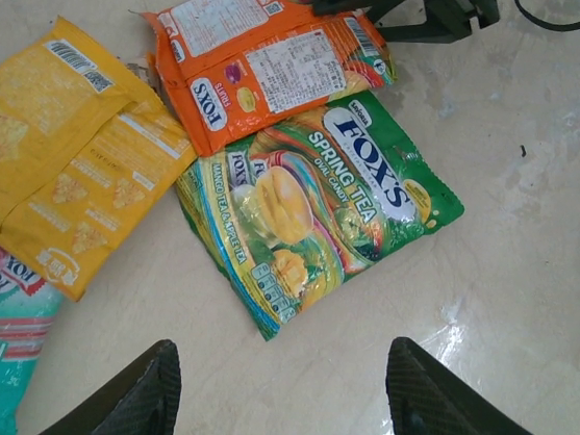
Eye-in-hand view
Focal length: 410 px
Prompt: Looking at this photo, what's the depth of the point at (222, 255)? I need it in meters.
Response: 0.266 metres, roughly.

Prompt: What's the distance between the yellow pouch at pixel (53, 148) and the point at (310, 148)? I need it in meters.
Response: Around 0.163 metres, point to point.

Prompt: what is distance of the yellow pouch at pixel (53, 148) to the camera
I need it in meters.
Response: Maybe 0.244 metres.

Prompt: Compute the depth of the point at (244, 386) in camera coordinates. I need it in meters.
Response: Its depth is about 0.264 metres.

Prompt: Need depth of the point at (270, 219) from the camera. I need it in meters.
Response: It's 0.267 metres away.

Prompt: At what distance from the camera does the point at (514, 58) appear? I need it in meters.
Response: Its depth is about 0.355 metres.

